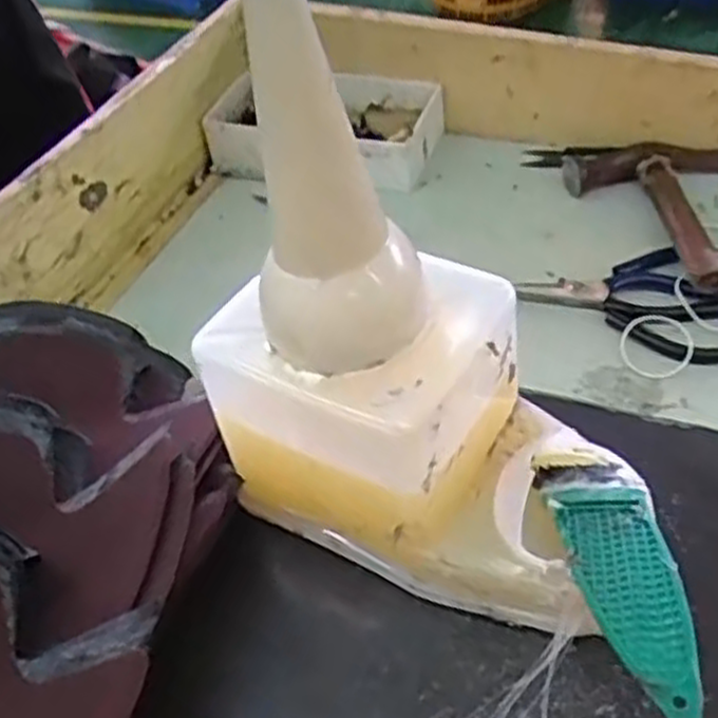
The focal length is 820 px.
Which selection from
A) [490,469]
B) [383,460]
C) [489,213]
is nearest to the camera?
[383,460]

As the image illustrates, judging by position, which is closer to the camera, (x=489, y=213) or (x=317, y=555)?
(x=317, y=555)

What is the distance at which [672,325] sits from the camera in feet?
1.699

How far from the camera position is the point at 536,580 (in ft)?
1.157

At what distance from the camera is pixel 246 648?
396 millimetres

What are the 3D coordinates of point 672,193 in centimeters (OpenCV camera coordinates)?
(23.0, -12.2, 59.1)

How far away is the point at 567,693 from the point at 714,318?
0.278 m

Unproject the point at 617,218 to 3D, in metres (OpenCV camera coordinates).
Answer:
(0.193, -0.105, 0.602)

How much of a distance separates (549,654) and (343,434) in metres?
0.140

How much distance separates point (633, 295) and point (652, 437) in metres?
0.139

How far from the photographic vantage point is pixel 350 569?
1.329ft

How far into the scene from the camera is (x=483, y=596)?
369mm

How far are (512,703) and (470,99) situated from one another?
0.512 m

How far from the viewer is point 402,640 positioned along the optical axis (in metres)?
0.384

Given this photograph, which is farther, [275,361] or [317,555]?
[317,555]

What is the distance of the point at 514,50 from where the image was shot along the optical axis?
0.640 meters

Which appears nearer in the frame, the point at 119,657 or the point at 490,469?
the point at 119,657

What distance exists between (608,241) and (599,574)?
1.054 ft

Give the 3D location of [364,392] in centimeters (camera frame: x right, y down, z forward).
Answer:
(0.2, 1.3, 33.0)

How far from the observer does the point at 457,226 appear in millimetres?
679

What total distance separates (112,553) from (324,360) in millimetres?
137

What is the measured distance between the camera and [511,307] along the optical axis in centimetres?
36.2

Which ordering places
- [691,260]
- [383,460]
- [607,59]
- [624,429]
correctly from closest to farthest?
[383,460]
[624,429]
[691,260]
[607,59]
